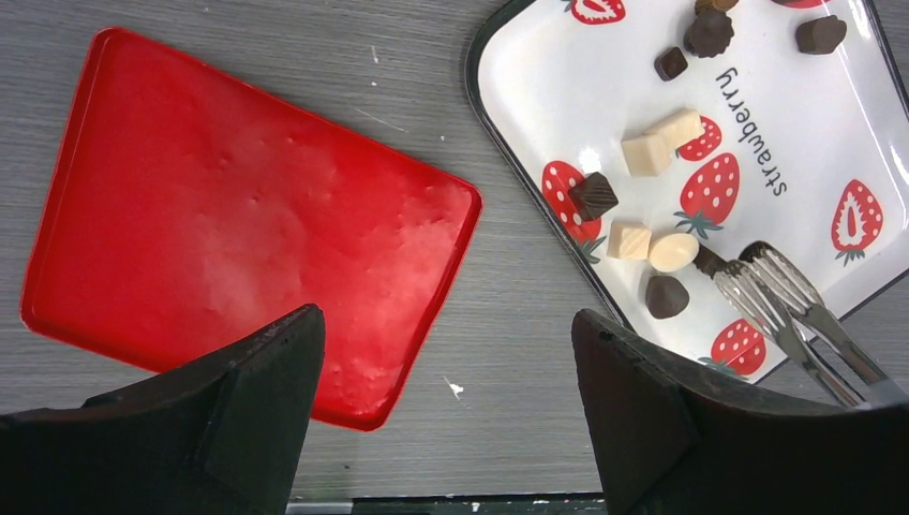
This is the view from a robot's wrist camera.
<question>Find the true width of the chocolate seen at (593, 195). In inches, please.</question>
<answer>1.1 in</answer>
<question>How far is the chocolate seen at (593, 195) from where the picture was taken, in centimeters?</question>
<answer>32.1 cm</answer>
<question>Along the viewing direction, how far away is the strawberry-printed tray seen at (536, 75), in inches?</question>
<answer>12.1 in</answer>
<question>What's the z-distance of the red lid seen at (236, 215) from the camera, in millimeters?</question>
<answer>304 mm</answer>
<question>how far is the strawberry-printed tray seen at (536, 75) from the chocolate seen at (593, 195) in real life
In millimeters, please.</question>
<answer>90 mm</answer>
